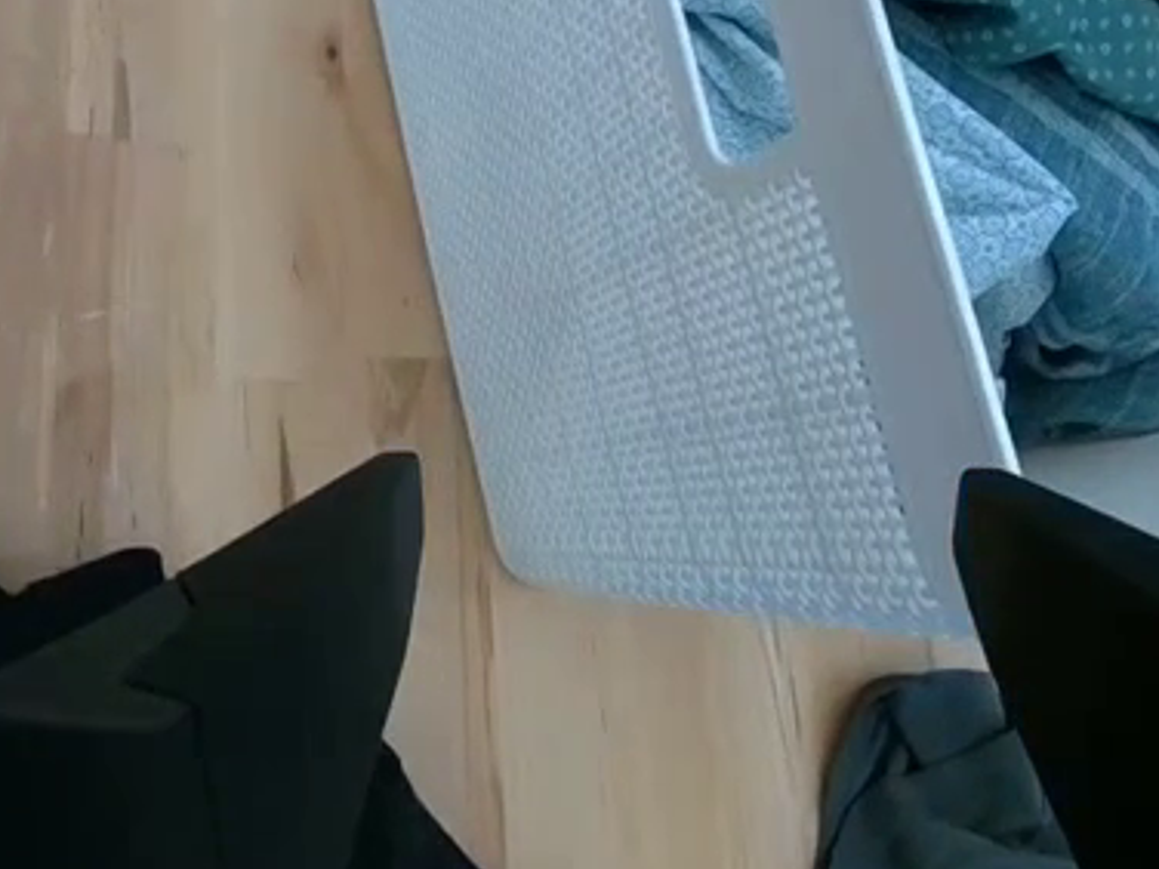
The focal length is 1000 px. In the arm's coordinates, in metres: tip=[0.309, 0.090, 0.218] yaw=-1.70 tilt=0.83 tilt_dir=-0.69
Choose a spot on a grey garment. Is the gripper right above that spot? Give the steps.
Grey garment: pixel (938, 775)
Where the gripper would land: (256, 600)
Gap right in the picture ≈ 0.275 m
Gap up in the picture ≈ -0.061 m
Picture right, in the arm's axes = (cos(yaw), sin(yaw)) = (cos(-1.70), sin(-1.70)) = (-0.129, -0.992)
Picture up, in the arm's axes = (-sin(yaw), cos(yaw)) = (0.992, -0.129)
Move = gap right × picture right + gap up × picture up = 0.275 × (-0.129, -0.992) + (-0.061) × (0.992, -0.129) = (-0.096, -0.265) m
Target = tip + move = (0.309, 0.090) + (-0.096, -0.265) = (0.213, -0.175) m
Length of the move = √((-0.096)² + (-0.265)²) = 0.282 m
Lined up (within 0.02 m)? 0.282 ≥ 0.02, so no
